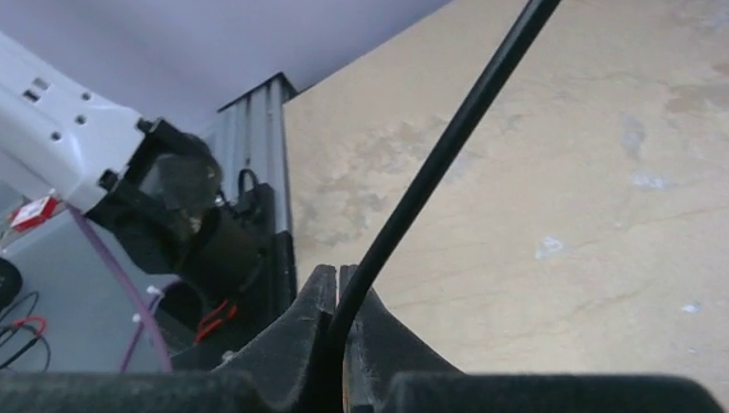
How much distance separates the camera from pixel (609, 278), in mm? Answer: Pixel (609, 278) sits about 312 millimetres away.
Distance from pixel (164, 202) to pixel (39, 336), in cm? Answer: Estimated: 33.2 centimetres.
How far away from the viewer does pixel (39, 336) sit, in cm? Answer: Looks like 56.9 centimetres.
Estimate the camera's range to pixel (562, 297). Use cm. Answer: Its depth is about 31.9 centimetres.
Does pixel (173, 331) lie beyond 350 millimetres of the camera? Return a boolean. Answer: True
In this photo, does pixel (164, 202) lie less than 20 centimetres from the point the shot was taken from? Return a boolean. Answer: False
